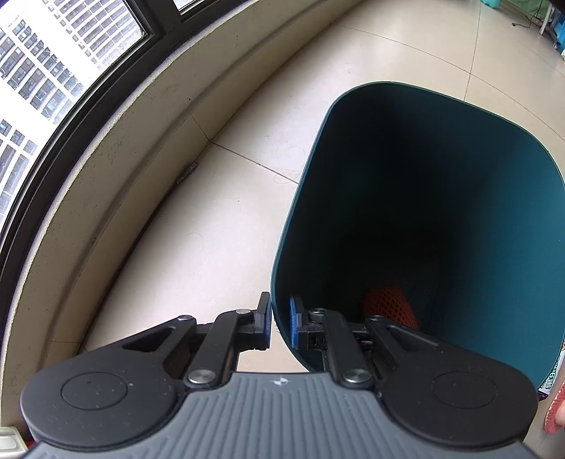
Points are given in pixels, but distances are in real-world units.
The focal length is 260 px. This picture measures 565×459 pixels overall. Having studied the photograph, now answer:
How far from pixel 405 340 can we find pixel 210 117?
22.78 inches

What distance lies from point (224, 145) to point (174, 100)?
0.510 feet

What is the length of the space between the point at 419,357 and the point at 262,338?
0.200 ft

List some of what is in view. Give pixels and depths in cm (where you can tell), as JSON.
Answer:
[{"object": "orange foam net", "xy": [388, 305]}, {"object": "dark teal trash bin", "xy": [459, 169], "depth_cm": 21.8}]

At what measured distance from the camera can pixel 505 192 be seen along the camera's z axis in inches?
7.33

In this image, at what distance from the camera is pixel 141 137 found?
1.393ft

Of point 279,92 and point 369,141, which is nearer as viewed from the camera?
point 369,141

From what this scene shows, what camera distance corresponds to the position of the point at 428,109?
0.176m

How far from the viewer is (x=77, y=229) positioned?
15.32 inches

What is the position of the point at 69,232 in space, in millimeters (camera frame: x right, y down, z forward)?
(-393, -5, 375)

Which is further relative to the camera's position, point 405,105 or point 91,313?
point 91,313

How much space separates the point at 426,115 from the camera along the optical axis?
0.182m

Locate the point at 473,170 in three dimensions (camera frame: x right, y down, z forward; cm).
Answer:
(19.3, -6.4, 20.6)

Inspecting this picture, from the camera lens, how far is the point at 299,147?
1.686 feet

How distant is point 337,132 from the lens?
181 millimetres

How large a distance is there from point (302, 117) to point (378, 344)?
1.785ft

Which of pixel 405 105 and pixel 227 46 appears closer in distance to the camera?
pixel 405 105

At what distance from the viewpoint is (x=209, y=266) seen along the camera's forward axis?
1.553 ft
